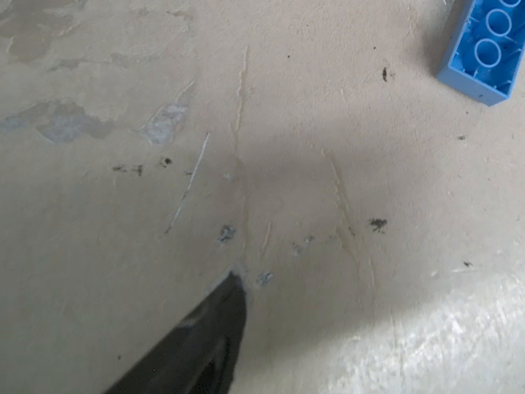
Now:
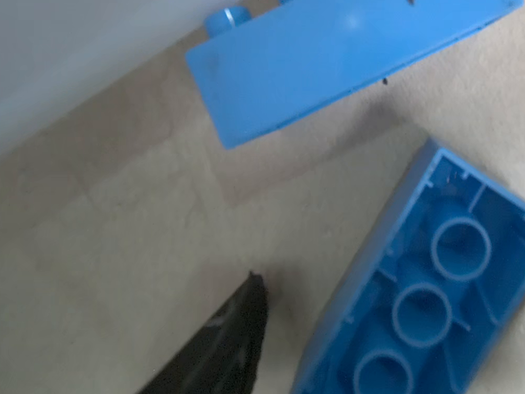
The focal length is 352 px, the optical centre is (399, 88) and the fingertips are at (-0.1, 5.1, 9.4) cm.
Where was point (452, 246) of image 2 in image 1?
out of view
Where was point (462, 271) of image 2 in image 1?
[511, 3]
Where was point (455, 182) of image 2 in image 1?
out of view
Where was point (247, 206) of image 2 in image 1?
out of view
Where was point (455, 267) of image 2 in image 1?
[508, 1]
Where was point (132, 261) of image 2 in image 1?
out of view
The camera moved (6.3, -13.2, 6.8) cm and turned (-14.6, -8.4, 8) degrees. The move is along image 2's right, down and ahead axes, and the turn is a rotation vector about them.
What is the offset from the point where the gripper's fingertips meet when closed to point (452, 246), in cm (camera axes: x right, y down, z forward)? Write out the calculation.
In image 1: out of view, so can't triangulate
Depth by eye ≈ 8.1 cm
Right of the camera ≈ 1.2 cm
Down from the camera ≈ 3.4 cm
Offset = (right, down, depth) - fingertips = (1.2, 3.4, 8.1) - (-0.1, 5.1, 9.4) = (1.3, -1.7, -1.3) cm
Is that point where the fingertips would close? no
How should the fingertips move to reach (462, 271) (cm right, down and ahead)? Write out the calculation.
In image 1: (511, 3)
Lens distortion: small
Without the rotation = (511, 3) rotated by (14.6, 8.4, -8) degrees = (565, -132)
Shift in y = -132 - 271 = -403 px
Pixels from centre = -132 - 88 = -220 px
Depth = (focal length · move down - pixels from centre · move ahead) / shift = (352 · (-13.2) - (-220) · 6.8) / (-403) = (-4646.4 - (-1496)) / (-403) = -3150.4 / (-403) = 7.8 cm
Right of the camera ≈ 1.4 cm
Down from the camera ≈ 3.8 cm
Offset = (right, down, depth) - fingertips = (1.4, 3.8, 7.8) - (-0.1, 5.1, 9.4) = (1.5, -1.3, -1.6) cm
Is that point where the fingertips would close? no
